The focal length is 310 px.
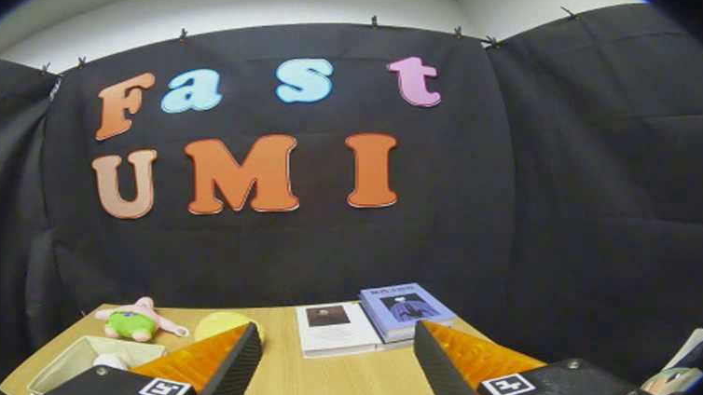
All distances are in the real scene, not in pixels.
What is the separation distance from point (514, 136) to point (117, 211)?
157.0 cm

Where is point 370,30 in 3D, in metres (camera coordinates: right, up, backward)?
(0.084, 0.769, -1.044)

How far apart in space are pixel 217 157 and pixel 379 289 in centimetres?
69.4

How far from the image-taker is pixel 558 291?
0.876m

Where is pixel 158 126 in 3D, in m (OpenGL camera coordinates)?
(-0.670, 0.306, -0.897)

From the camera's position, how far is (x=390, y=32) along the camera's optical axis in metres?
1.058

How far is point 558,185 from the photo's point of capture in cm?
93.0

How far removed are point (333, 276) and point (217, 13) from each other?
1.617 m

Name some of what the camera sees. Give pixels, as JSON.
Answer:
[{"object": "pale open-topped box", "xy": [82, 361]}]

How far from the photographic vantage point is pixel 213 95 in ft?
3.065

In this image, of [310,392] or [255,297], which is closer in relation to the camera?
[310,392]

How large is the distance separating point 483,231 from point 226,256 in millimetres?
926

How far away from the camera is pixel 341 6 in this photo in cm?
145.3

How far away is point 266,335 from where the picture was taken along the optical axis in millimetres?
663

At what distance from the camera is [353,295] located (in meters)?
0.988

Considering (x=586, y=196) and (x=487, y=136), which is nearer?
(x=586, y=196)

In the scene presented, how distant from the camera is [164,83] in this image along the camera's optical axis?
2.949ft

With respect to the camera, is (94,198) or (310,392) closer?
(310,392)
